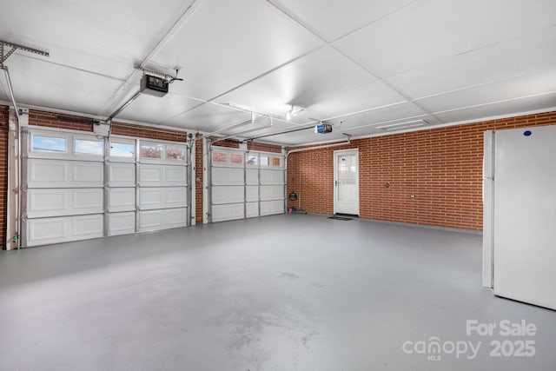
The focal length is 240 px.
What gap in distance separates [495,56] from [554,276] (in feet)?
7.84

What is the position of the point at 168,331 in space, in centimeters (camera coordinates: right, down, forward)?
(-89, 118, 193)

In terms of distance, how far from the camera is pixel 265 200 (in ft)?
28.6

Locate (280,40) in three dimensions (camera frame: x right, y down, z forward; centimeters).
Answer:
(2, -147, 242)

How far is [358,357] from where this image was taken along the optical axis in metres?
1.64

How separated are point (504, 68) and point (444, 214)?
392 centimetres

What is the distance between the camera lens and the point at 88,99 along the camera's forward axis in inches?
165

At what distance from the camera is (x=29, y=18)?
6.90 feet

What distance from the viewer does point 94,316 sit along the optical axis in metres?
2.15

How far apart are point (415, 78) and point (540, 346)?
10.2 feet

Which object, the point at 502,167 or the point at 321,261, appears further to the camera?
the point at 321,261

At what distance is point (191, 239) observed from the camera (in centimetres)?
511

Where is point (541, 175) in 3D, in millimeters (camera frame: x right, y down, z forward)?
(2626, -104, 2373)

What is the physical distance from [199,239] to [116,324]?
3086 mm

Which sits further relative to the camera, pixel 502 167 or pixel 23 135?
pixel 23 135

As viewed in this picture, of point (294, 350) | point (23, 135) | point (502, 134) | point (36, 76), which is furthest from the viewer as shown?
point (23, 135)

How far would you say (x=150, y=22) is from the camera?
214 cm

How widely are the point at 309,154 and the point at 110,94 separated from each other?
645cm

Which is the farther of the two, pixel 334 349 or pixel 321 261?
pixel 321 261

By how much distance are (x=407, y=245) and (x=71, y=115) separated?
7277mm

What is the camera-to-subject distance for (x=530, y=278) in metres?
2.39

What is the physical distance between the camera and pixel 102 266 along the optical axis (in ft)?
11.4

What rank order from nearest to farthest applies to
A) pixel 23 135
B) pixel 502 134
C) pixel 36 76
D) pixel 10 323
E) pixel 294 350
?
pixel 294 350 < pixel 10 323 < pixel 502 134 < pixel 36 76 < pixel 23 135
